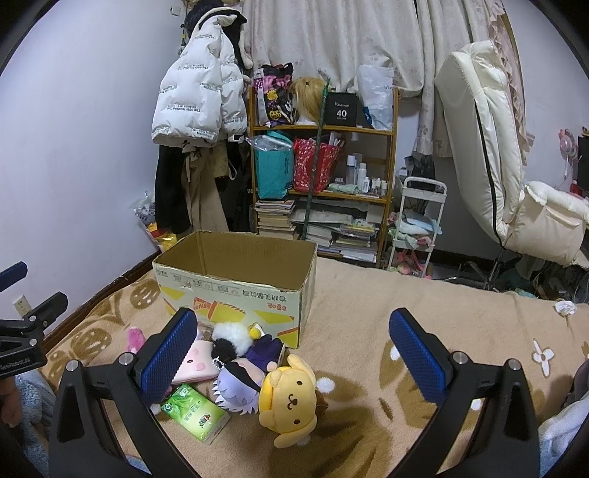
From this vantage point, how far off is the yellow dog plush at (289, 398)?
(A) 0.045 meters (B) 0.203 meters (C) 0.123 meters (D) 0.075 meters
(B) 0.203 meters
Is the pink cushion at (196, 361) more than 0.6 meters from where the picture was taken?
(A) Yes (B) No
(B) No
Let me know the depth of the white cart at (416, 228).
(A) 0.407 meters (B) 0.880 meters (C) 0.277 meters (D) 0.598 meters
(B) 0.880 meters
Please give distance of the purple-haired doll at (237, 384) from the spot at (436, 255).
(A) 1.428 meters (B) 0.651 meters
(A) 1.428 meters
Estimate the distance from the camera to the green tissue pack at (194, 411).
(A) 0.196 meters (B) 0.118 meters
(A) 0.196 meters
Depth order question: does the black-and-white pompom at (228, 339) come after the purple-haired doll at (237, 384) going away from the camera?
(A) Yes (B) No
(A) Yes
